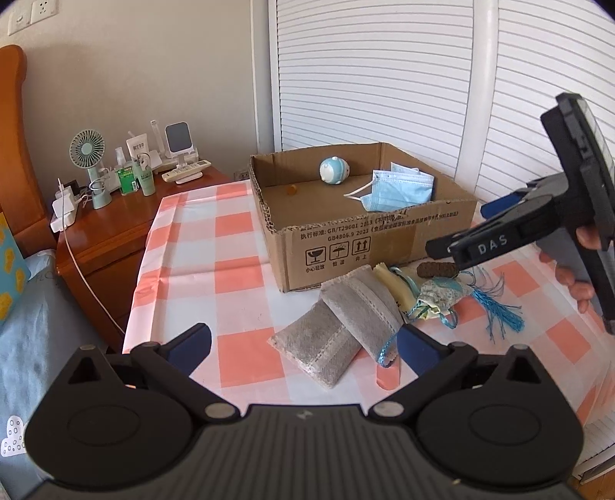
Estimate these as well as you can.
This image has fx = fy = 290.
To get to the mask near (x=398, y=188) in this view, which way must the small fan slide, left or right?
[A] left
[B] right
[B] right
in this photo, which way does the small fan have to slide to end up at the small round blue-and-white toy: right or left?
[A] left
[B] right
[B] right
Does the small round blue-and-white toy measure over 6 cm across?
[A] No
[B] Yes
[A] No
